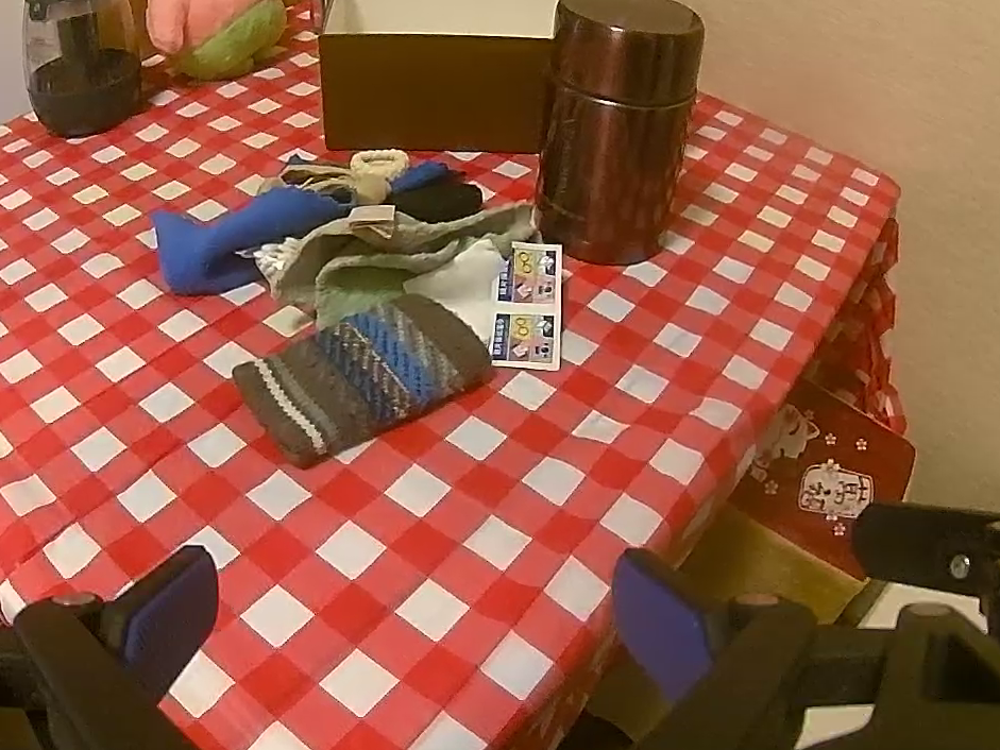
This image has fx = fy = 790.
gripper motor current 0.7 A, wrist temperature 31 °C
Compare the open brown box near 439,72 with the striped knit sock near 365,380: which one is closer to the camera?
striped knit sock
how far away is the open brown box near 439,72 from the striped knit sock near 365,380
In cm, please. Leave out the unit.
33.4
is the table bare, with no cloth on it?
No, it's covered with a checkered tablecloth.
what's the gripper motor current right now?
0.7 A
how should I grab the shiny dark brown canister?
Close the jaws around its sides with a firm, steady grip and keep it upright in case there's something inside.
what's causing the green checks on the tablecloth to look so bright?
The checks aren't green, they're red and white.
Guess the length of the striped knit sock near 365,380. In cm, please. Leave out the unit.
14.6
